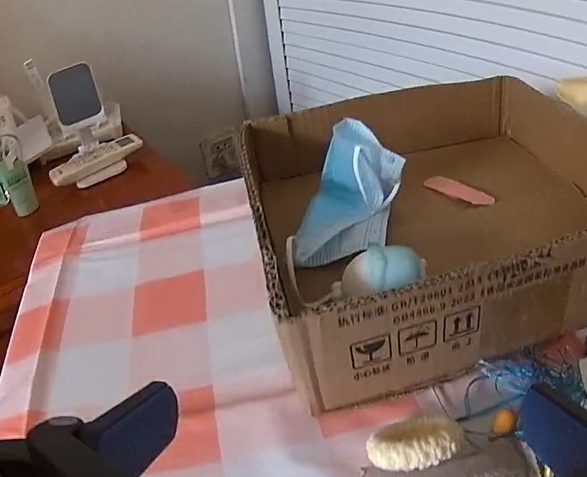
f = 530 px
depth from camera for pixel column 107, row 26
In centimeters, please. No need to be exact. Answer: The estimated depth of pixel column 107, row 26 from the camera is 87cm.
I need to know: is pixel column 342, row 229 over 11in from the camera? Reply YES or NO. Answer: YES.
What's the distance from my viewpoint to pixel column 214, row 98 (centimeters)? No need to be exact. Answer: Pixel column 214, row 98 lies at roughly 106cm from the camera.
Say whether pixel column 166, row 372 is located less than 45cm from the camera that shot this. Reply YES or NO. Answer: YES.
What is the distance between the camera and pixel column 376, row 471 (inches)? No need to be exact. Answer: Pixel column 376, row 471 has a depth from the camera of 9in.
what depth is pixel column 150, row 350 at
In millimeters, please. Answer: The distance from the camera to pixel column 150, row 350 is 343mm.
